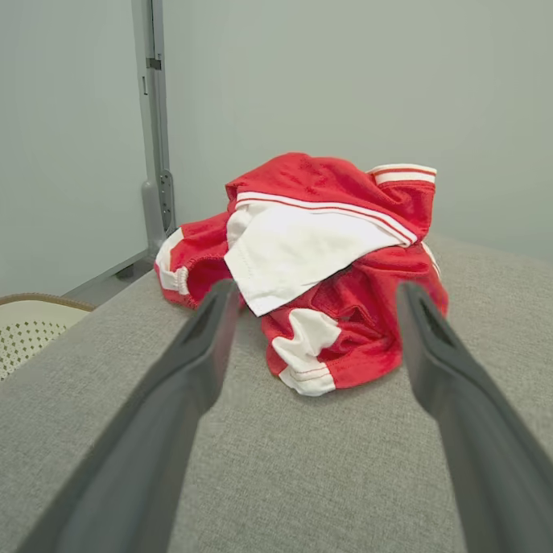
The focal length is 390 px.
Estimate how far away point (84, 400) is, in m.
0.25
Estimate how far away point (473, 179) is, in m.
0.74
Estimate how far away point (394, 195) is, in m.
0.31
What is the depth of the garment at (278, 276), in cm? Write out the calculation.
Real size ~ 21.9 cm
Opposite edges: (162, 287), (434, 262)
Size in pixels = sqrt((434 - 162)**2 + (287 - 262)**2) = 273 px
Depth = focal length * real size / size in pixels = 390 * 21.9 / 273 = 31.3 cm
